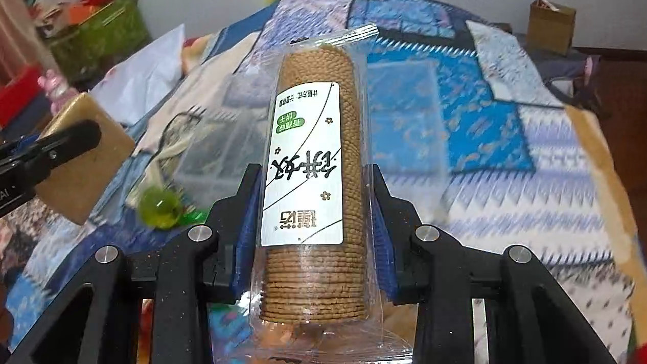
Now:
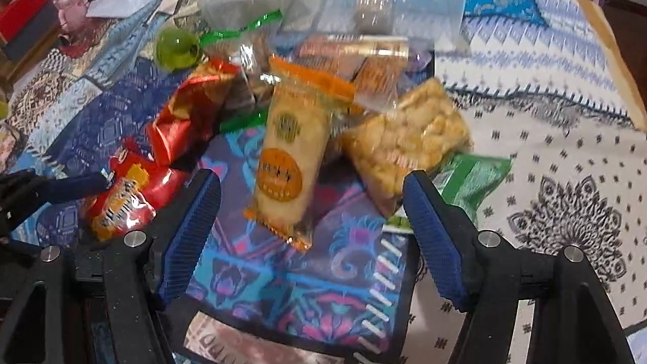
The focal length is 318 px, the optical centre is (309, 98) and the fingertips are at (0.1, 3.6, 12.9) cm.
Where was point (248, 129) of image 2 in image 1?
[229, 311]
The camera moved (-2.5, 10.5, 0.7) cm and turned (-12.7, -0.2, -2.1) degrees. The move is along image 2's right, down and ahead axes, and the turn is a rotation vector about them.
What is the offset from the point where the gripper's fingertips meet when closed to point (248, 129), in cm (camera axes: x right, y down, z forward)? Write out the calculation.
In image 1: (229, 311)
Lens distortion: too large to triangulate
Depth by eye: about 25.2 cm
Right of the camera: about -5.0 cm
Down from the camera: about 2.5 cm
From the fingertips = (right, down, depth) - fingertips = (-5.0, 2.5, 25.2) - (0.1, 3.6, 12.9) = (-5.1, -1.1, 12.3) cm
Is that point where the fingertips would close? no
